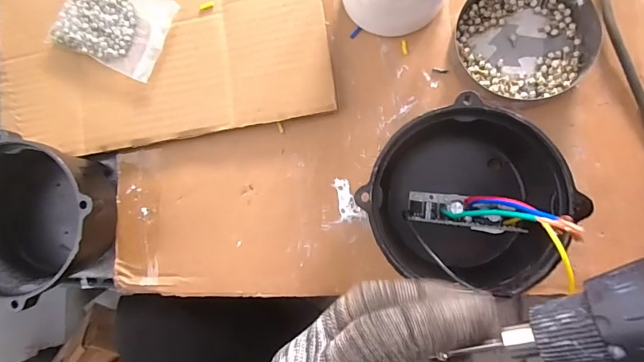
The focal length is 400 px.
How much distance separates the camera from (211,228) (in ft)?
1.206

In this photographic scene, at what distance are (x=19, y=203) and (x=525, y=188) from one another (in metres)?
0.490

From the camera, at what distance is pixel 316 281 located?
35.0 centimetres

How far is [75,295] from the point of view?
31.99 inches

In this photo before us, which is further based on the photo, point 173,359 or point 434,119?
point 173,359

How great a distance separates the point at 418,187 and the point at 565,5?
0.194 metres

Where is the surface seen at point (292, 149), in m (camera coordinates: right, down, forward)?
(-0.027, -0.029, 0.366)

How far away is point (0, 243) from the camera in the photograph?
380 millimetres

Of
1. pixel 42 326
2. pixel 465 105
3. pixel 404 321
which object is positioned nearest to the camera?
pixel 404 321

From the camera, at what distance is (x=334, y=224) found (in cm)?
35.4

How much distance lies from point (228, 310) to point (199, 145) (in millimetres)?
225

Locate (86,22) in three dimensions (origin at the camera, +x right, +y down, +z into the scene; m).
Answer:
(-0.226, -0.152, 0.376)

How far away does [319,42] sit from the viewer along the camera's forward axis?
35.9 cm

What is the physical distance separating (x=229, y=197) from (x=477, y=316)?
10.11 inches

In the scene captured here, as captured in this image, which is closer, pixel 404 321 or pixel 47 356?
pixel 404 321

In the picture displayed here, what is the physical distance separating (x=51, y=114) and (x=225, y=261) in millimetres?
226

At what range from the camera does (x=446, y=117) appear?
0.903 ft

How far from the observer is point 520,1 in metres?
0.340

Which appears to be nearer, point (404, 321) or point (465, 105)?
point (404, 321)

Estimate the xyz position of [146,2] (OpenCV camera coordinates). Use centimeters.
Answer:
(-16.8, -17.1, 37.6)

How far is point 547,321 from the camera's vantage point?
0.493 ft

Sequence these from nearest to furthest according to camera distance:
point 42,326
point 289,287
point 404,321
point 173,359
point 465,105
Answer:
point 404,321 < point 465,105 < point 289,287 < point 173,359 < point 42,326

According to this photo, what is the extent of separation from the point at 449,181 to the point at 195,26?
26.6cm
